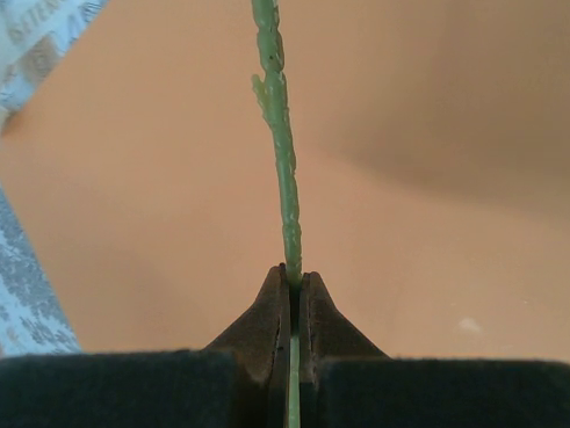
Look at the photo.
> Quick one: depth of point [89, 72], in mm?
235 mm
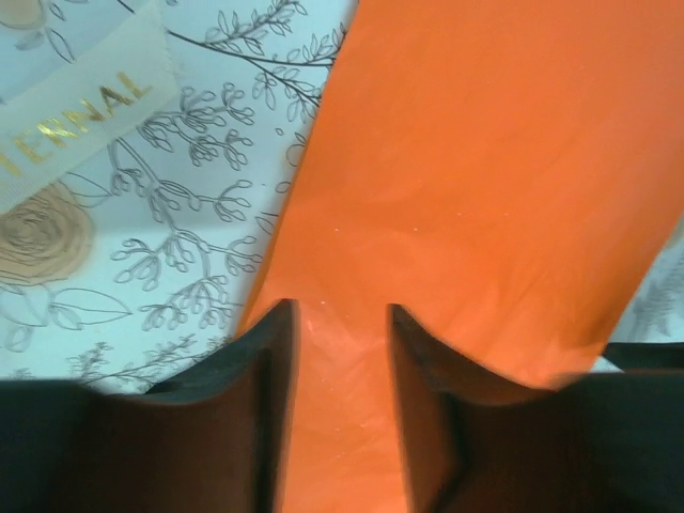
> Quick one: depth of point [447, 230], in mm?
214 mm
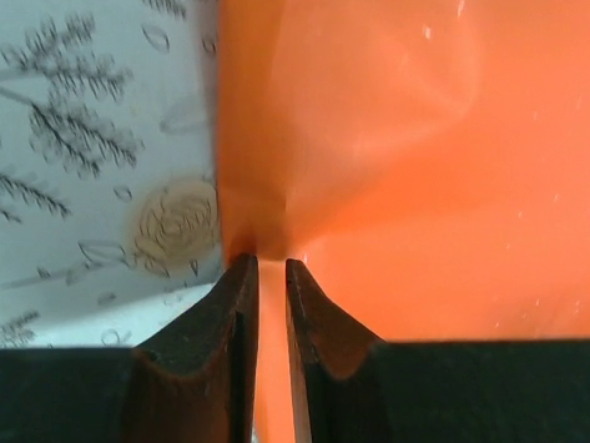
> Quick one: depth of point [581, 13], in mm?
205 mm
